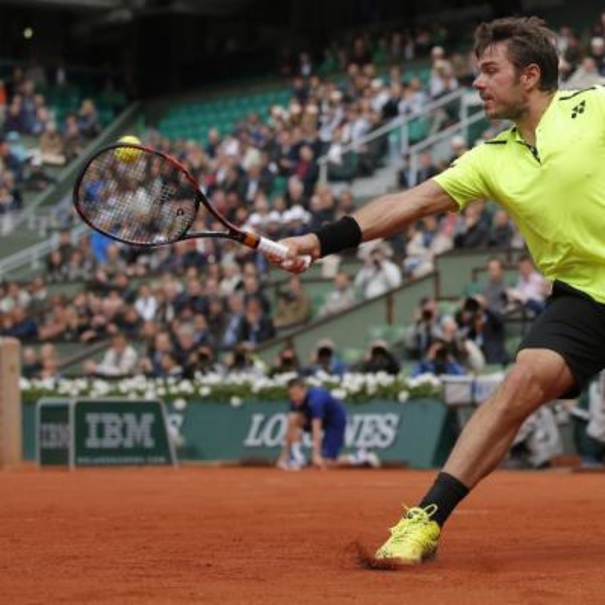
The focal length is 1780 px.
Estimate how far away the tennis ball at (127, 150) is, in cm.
903.9
